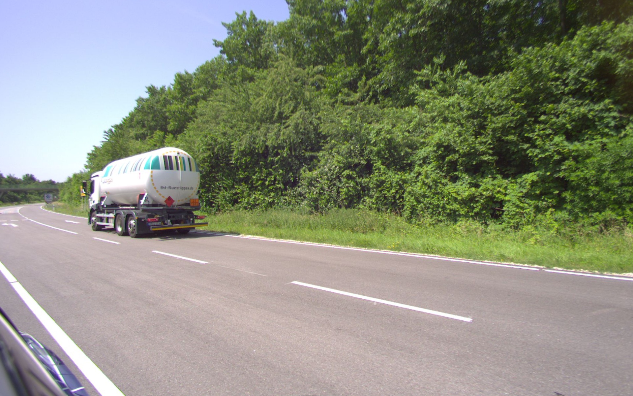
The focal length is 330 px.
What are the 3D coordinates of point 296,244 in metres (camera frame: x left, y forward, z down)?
(0.53, 11.16, 1.57)

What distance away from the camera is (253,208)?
2144 cm

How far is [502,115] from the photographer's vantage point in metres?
12.2

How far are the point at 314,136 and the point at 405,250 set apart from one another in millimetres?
11264

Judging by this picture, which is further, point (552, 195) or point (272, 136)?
point (272, 136)

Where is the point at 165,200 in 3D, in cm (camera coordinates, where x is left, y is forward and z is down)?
(532, 1199, 12)

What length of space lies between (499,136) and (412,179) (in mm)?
3927

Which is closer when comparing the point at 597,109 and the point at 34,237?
the point at 597,109

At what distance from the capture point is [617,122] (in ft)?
30.7

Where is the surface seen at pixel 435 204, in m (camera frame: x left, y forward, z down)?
(-4.98, 13.22, 0.28)

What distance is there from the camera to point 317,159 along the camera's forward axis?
20586mm

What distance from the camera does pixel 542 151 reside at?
33.8 ft

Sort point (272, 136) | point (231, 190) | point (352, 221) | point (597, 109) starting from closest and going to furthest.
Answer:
point (597, 109)
point (352, 221)
point (272, 136)
point (231, 190)

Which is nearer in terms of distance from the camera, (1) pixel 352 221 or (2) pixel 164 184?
(2) pixel 164 184

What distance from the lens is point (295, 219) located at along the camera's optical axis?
16.0 metres

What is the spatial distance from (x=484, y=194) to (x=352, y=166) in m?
6.39

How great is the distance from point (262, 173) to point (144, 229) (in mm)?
9055

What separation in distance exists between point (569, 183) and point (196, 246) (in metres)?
12.3

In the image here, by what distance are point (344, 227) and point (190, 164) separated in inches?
260

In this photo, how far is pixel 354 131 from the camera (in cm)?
1542

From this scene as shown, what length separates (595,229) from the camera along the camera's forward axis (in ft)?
31.9

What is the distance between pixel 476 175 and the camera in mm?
12652

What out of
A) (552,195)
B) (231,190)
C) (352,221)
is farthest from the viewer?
(231,190)
